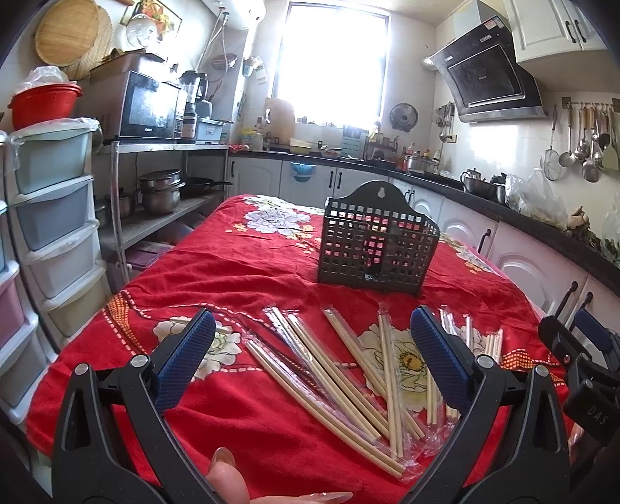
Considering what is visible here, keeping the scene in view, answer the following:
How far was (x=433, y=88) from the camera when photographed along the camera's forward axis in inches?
72.52

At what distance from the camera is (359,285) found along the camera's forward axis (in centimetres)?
36.1

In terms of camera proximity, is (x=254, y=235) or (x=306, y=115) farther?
(x=306, y=115)

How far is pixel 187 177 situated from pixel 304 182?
0.899 meters

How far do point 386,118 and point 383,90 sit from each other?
1.042 feet

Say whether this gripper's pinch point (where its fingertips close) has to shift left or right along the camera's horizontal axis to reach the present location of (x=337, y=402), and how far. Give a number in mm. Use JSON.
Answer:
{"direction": "right", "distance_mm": 24}

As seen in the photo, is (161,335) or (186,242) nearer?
(161,335)

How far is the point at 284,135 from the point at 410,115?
1.261m

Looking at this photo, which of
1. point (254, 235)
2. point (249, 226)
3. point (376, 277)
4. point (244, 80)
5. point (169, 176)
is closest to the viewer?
point (376, 277)

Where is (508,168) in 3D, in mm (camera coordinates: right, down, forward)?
(1197, -478, 1008)

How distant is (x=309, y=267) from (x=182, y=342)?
31.9cm

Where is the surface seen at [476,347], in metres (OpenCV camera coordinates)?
(0.222, 0.133, 0.239)

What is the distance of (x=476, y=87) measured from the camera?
3.357 ft

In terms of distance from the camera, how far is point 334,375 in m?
0.201

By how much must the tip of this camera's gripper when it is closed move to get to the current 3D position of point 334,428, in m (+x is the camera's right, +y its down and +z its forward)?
(0.019, 0.104, 0.013)

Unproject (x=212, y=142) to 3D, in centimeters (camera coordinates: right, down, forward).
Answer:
(-67.9, -73.3, 145.5)

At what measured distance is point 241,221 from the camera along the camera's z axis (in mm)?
566

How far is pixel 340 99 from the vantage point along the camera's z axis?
6.700ft

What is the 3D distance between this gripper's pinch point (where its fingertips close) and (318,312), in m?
0.169

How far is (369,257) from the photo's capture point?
350mm

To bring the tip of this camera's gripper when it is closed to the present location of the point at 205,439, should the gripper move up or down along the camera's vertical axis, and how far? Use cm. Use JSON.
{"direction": "down", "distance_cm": 10.2}

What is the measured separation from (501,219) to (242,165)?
166.0 cm

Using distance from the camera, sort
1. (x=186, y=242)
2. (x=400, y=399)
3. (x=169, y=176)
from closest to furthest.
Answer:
(x=400, y=399), (x=186, y=242), (x=169, y=176)

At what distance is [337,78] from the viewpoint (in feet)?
6.449

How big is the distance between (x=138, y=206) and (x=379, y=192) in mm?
1175

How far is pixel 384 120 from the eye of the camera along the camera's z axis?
6.607 feet

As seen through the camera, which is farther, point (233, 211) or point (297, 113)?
point (297, 113)
